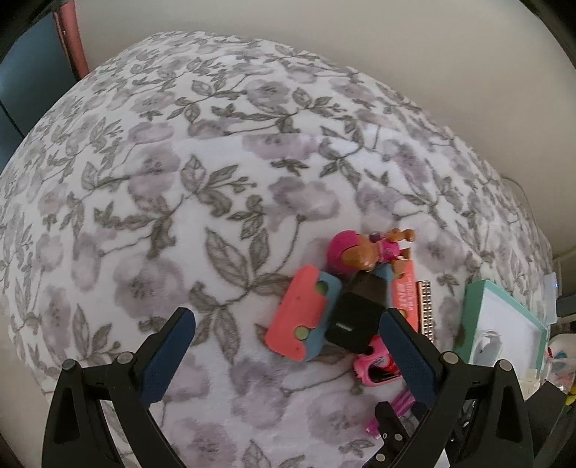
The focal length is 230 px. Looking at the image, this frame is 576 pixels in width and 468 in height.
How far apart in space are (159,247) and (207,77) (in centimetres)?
28.1

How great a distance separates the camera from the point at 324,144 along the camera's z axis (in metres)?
0.236

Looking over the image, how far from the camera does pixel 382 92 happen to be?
0.325 metres

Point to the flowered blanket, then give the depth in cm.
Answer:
(213, 176), 21.2 cm

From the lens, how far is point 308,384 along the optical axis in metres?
0.157

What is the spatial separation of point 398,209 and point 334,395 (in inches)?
7.66

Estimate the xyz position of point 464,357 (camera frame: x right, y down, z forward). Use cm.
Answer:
(18.2, 12.2, 15.4)

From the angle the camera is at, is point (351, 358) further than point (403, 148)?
No

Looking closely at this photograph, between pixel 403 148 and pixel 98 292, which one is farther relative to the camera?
pixel 403 148

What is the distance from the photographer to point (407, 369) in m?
0.074

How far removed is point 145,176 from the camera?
0.203 m

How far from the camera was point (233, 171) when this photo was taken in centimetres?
21.7

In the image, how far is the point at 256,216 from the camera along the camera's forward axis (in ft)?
0.670

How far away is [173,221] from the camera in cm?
19.1

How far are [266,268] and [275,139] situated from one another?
13.2 cm

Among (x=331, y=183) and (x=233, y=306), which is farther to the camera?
(x=331, y=183)

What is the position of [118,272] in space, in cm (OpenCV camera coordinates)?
(-15.6, 3.3, 16.5)

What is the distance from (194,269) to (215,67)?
0.339m
